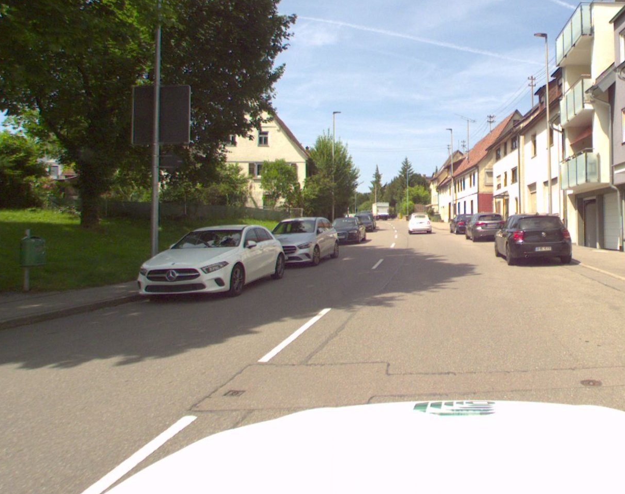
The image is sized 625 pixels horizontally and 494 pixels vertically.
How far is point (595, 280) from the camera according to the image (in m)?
9.39

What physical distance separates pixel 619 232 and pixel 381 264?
952 centimetres

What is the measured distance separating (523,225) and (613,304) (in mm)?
6006

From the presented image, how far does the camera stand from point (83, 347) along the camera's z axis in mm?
7351

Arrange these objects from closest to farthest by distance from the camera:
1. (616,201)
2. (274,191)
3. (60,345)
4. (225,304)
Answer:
1. (60,345)
2. (225,304)
3. (616,201)
4. (274,191)

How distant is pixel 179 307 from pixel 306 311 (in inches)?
102

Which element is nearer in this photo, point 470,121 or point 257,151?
point 257,151

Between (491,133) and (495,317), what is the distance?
4519 centimetres

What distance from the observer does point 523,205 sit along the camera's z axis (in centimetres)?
3086

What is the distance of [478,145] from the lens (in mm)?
53062

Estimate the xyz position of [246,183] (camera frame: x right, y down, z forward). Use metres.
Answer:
(-4.02, -4.34, 36.57)

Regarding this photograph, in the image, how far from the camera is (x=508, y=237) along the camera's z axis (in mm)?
12858

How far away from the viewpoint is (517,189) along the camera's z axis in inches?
1265

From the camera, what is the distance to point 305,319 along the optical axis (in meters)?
7.85

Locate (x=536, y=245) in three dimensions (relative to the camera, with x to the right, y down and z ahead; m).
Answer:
(5.83, 0.01, 12.18)

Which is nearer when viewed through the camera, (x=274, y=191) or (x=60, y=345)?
(x=60, y=345)

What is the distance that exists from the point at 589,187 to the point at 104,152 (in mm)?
18141

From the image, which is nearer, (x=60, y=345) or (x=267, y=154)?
(x=60, y=345)

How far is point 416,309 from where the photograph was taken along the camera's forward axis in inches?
313

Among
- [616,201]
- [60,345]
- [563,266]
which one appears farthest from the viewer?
[616,201]

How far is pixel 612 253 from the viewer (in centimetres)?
1480

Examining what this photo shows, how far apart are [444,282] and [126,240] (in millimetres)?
12368

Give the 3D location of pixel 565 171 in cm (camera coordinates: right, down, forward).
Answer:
(1071, -314, 1934)
